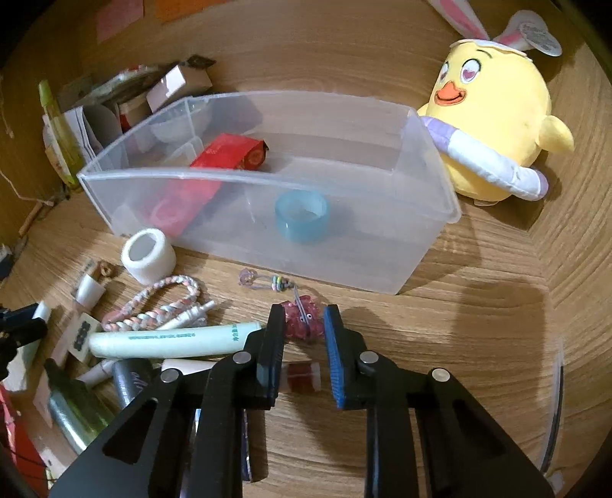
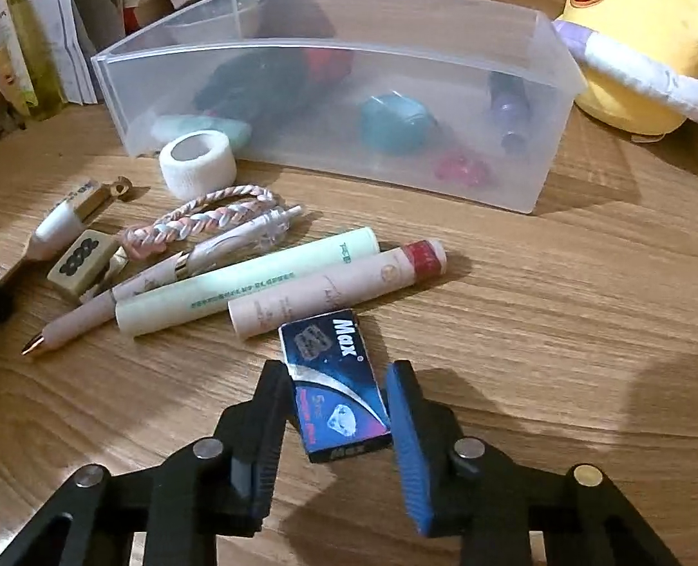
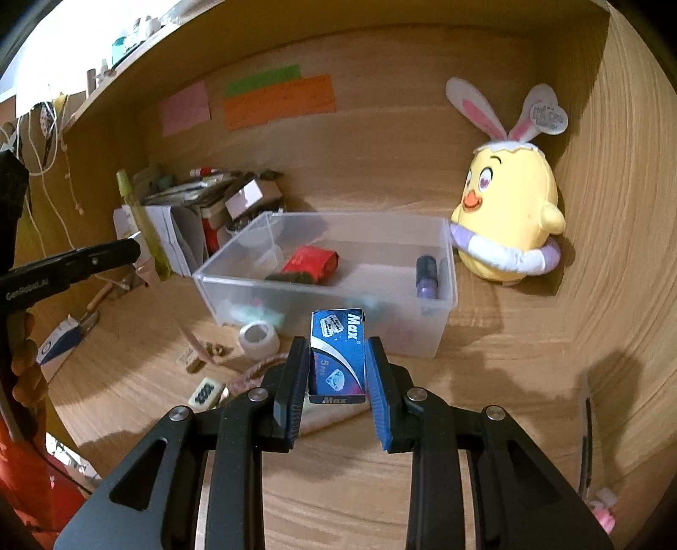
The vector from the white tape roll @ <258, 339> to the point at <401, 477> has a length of one hundred ninety-one millimetres.
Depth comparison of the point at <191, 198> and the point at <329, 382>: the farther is the point at <191, 198>.
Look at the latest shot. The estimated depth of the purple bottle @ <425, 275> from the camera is two hundred eighty-eight millimetres.
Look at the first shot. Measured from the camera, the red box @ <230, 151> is two hundred six millimetres away.
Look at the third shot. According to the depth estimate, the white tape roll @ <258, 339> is two hundred sixty-three millimetres from the camera.
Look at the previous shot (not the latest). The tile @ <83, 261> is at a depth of one hundred fifty-one millimetres.
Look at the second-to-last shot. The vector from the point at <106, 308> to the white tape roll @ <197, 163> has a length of eighty-three millimetres.
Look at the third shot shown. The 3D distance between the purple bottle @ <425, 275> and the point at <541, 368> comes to one hundred sixty-nine millimetres.
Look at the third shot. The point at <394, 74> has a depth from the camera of two hundred eighty-four millimetres.
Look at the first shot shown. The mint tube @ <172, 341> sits one hundred four millimetres from the camera.
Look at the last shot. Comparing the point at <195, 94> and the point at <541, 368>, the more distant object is the point at <195, 94>.
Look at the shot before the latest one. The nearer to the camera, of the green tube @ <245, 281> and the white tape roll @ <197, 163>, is the green tube.
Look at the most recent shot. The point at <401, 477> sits one hundred forty-five millimetres from the camera.
